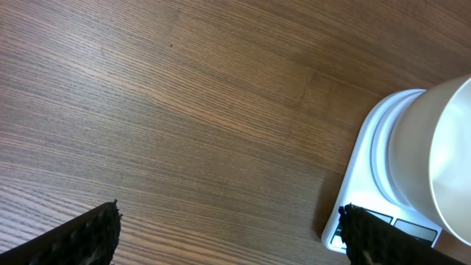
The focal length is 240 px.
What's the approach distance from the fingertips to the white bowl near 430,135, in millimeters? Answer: It's 104 mm.
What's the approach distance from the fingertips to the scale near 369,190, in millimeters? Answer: It's 149 mm.
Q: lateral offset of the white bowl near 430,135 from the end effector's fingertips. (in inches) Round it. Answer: That's 6 in to the right.
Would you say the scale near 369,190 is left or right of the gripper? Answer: Going by the photo, right.
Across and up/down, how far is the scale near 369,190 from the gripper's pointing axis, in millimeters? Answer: Go 155 mm to the right and 109 mm down.
